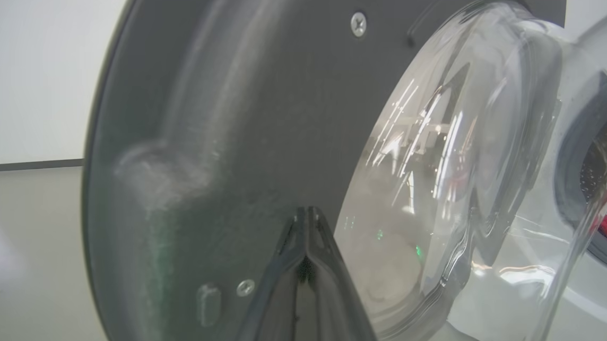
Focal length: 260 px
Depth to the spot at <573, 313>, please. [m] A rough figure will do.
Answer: 0.36 meters
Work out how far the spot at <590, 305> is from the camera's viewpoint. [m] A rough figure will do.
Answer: 0.35 meters
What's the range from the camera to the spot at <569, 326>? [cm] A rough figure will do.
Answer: 37 centimeters
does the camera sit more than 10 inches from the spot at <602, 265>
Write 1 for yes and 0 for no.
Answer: 1
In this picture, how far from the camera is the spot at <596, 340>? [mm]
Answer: 346 millimeters
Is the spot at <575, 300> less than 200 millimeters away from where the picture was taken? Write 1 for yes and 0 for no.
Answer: 0
